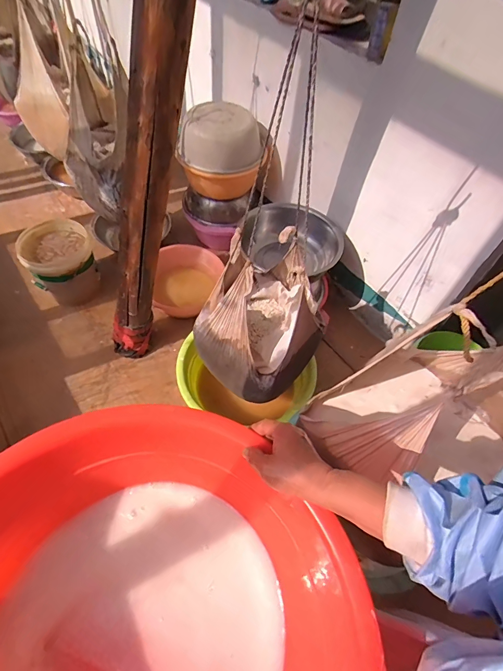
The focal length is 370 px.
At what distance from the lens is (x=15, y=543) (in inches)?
17.24

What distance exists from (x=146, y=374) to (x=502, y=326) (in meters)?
1.285

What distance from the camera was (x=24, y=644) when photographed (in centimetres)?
42.7

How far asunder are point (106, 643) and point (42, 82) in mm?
1910

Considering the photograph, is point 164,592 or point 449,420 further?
point 449,420

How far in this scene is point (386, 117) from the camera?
3.660ft

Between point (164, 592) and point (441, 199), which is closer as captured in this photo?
point (164, 592)

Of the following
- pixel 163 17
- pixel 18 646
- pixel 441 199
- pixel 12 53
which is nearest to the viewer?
pixel 18 646

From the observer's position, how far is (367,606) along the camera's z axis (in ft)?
1.162

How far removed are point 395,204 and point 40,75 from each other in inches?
59.15

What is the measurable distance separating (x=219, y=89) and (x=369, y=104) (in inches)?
32.38

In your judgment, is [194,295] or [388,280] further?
[194,295]

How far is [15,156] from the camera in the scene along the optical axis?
214.8 cm

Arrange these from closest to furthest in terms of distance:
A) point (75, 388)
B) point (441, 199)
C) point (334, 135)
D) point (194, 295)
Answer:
1. point (441, 199)
2. point (334, 135)
3. point (75, 388)
4. point (194, 295)

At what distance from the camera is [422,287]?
51.01 inches

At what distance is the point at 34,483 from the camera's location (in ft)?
1.452

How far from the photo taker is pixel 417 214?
119.7 centimetres

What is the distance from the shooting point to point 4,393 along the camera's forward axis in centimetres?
133.1

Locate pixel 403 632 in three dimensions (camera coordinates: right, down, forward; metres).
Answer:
(0.175, 0.340, 0.425)

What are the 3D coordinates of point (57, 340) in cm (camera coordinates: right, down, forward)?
(-75.9, 2.1, 144.7)

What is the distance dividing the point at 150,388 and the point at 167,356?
14.4cm

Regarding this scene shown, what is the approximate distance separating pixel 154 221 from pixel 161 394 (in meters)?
0.669

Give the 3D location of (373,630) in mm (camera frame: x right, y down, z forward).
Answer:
(113, 273, 343)
